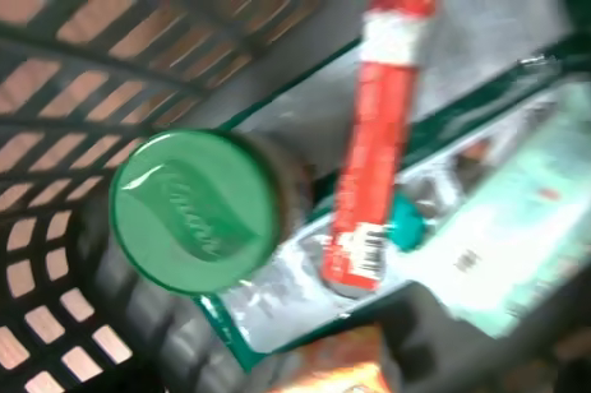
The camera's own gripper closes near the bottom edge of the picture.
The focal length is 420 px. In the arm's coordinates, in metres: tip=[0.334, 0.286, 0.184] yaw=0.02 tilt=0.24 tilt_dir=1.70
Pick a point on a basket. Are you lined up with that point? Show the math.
Basket: pixel (79, 83)
Where the gripper would land: (362, 234)
Offset right in the picture ≈ -0.102 m
Offset up in the picture ≈ 0.073 m
Picture right, in the arm's axes = (cos(yaw), sin(yaw)) = (cos(0.02), sin(0.02)) = (1.000, 0.020)
Picture up, in the arm's axes = (-sin(yaw), cos(yaw)) = (-0.020, 1.000)
Move = offset right × picture right + offset up × picture up = -0.102 × (1.000, 0.020) + 0.073 × (-0.020, 1.000) = (-0.103, 0.071) m
Goal = tip + move = (0.334, 0.286) + (-0.103, 0.071) = (0.231, 0.357) m
Distance to move = √((-0.103)² + 0.071²) = 0.125 m
Lined up (within 0.02 m)? 0.125 ≥ 0.02, so no
